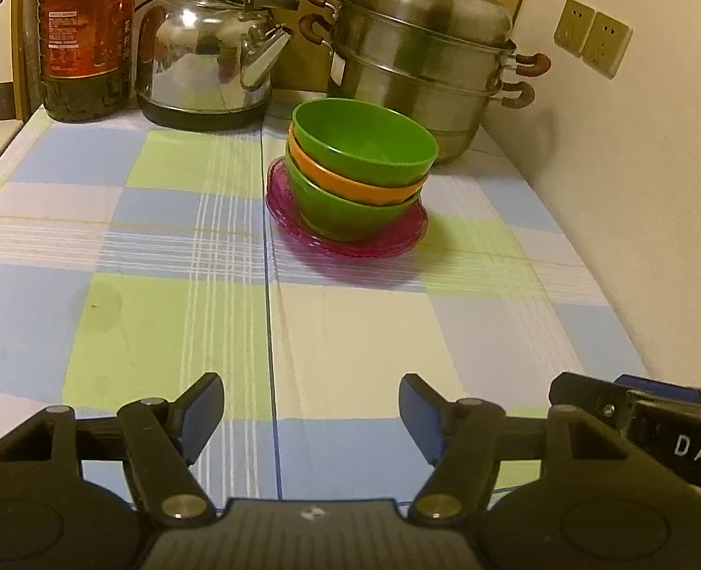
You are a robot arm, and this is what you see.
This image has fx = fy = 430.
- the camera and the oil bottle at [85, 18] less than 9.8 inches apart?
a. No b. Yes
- a.
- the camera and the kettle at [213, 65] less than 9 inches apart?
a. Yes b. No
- b.
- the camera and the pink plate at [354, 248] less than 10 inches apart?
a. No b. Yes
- a.
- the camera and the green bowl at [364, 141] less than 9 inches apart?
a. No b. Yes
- a.
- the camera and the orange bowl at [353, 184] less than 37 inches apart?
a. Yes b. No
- a.
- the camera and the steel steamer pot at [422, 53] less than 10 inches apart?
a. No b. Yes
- a.
